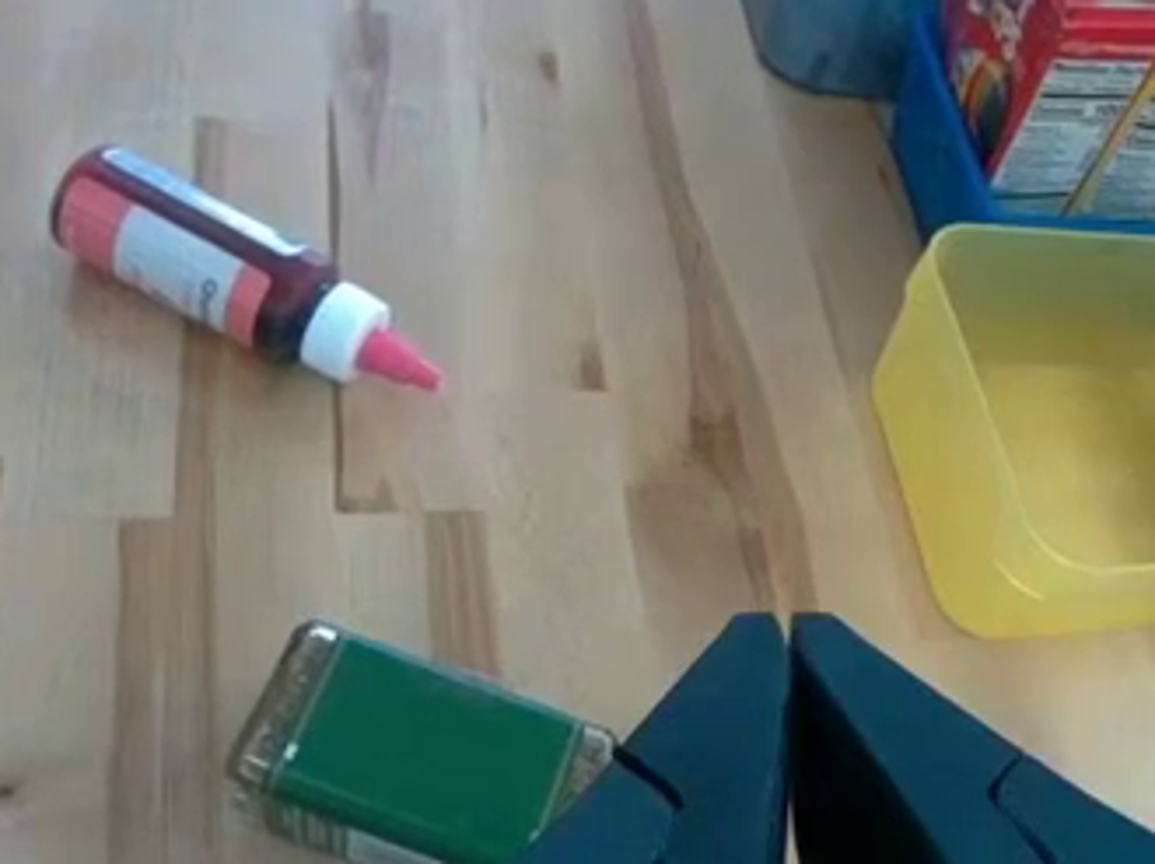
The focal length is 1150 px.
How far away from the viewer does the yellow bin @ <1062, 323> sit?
17 inches
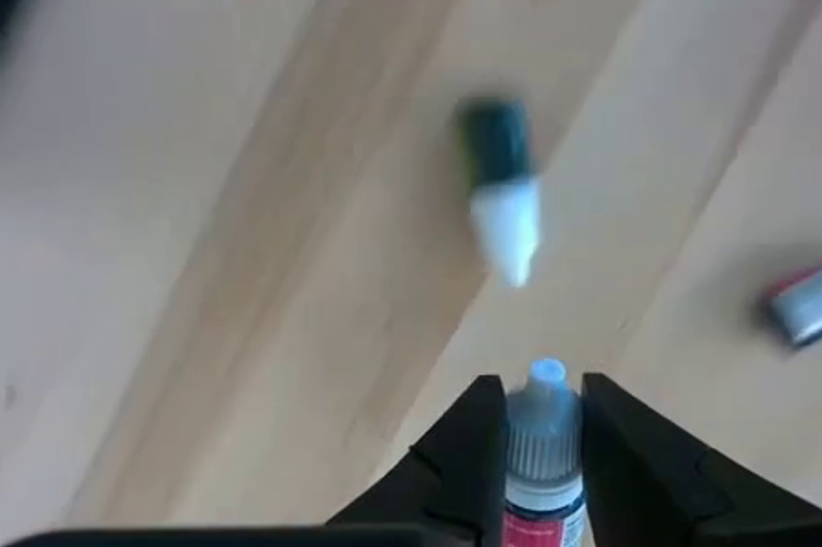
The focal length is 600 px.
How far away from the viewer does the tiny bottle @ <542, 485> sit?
4 inches
